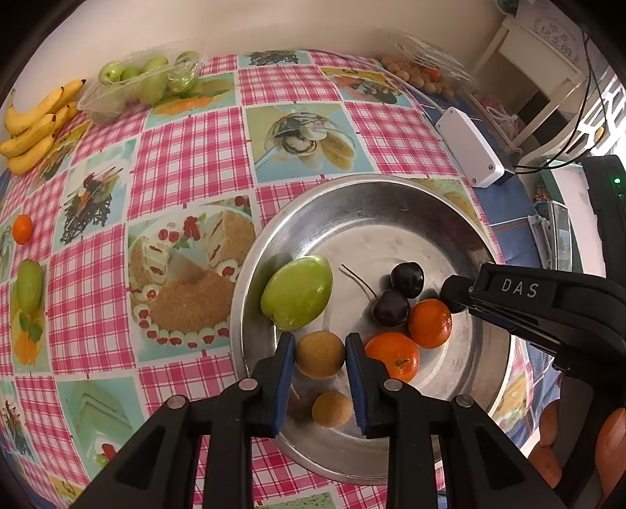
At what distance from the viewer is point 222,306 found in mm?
161

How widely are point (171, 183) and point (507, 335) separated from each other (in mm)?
336

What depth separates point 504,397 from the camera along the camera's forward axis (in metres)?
0.175

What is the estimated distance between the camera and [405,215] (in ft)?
0.648

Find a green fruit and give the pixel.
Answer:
[29, 286]

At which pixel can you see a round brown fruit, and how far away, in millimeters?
[319, 353], 112 millimeters

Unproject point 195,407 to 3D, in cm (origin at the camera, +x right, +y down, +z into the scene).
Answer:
(-4.4, 4.7, 6.9)

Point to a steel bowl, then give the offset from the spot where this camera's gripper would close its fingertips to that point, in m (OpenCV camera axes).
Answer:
[352, 196], offset (0.027, -0.095, 0.045)

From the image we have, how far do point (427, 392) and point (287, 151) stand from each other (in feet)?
0.819

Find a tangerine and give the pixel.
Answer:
[21, 229]

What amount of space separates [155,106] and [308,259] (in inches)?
11.61

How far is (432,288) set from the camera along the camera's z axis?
194 millimetres

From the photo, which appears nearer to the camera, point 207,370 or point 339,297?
point 207,370

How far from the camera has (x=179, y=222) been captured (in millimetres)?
169

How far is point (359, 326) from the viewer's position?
17.4cm

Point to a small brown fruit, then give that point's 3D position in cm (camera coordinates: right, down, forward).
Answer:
[331,409], at (0.9, 8.4, 13.5)

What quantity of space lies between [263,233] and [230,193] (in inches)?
2.70

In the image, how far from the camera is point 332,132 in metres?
0.223

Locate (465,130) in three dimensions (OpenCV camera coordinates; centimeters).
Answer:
(19.3, -18.9, 22.7)

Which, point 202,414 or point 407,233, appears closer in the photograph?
point 202,414

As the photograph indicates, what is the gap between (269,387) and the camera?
0.080 meters

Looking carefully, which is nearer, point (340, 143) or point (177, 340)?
point (177, 340)
